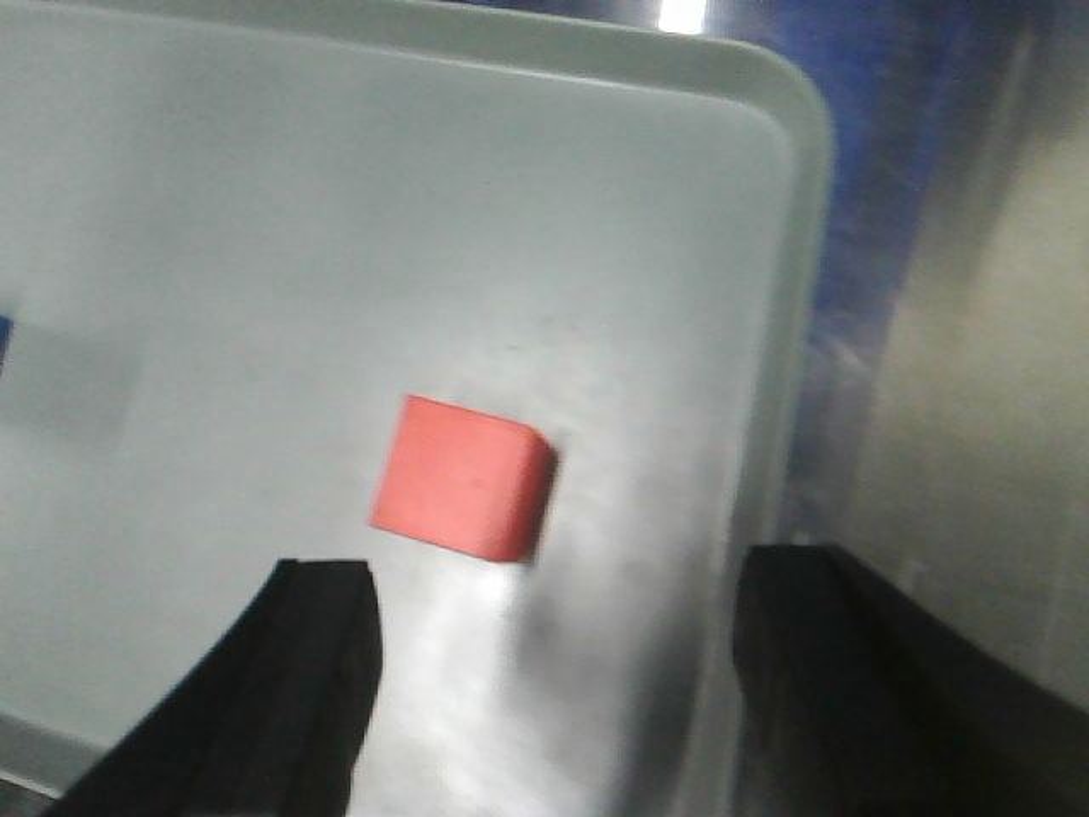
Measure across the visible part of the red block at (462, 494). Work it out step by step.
Real span: about 3.4 cm
Endpoints: (447, 548), (486, 415)
Span in pixels = sqrt((486 - 447)^2 + (548 - 415)^2) = 139 px
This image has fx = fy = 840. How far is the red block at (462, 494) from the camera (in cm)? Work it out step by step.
Distance from the camera = focal length * real span / span in pixels = 840 * 3.4 / 139 = 20.5 cm
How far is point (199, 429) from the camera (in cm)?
27.1
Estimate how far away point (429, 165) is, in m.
0.27
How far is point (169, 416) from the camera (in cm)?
27.4
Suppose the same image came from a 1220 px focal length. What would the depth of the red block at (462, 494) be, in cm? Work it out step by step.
Distance from the camera = focal length * real span / span in pixels = 1220 * 3.4 / 139 = 29.8 cm
